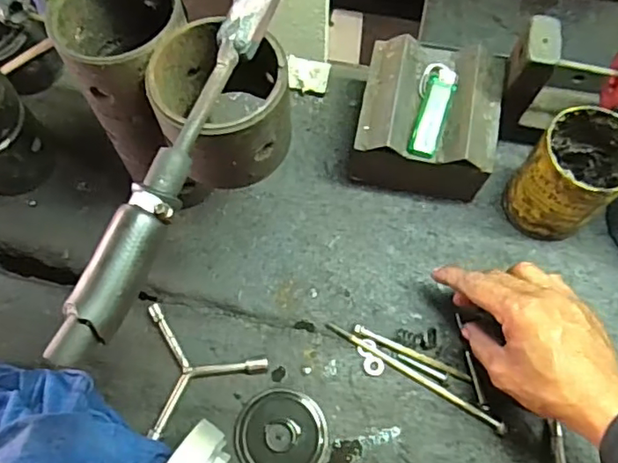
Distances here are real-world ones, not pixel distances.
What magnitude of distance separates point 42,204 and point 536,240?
49.4 cm

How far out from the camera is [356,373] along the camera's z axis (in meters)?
0.514

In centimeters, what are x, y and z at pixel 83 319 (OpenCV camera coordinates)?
(-11.3, 4.4, 28.7)

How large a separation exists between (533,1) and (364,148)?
1.789 feet

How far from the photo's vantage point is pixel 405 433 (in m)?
0.497

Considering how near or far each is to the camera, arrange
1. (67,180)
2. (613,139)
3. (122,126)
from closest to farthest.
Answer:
(122,126)
(613,139)
(67,180)

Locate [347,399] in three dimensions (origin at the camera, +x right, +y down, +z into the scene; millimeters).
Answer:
(32, 144, 508)

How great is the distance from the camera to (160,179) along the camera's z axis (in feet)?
1.025

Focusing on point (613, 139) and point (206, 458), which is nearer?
point (206, 458)

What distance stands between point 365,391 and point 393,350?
0.042 meters

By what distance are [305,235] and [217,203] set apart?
0.095 meters

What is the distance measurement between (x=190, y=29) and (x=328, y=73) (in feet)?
0.852

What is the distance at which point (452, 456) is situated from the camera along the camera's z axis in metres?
0.491

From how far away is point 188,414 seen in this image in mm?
509

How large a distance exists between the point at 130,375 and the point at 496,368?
31.1cm

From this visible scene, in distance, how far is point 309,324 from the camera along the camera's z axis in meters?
0.530

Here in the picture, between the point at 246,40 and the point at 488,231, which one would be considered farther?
the point at 488,231

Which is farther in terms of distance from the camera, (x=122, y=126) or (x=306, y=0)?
(x=306, y=0)

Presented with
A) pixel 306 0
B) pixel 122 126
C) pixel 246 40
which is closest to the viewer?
pixel 246 40

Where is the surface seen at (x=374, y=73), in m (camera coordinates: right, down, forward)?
(0.060, -0.145, 0.532)

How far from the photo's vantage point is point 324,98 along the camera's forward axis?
0.611 metres

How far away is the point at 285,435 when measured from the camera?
499 millimetres

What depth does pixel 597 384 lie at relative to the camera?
405 millimetres
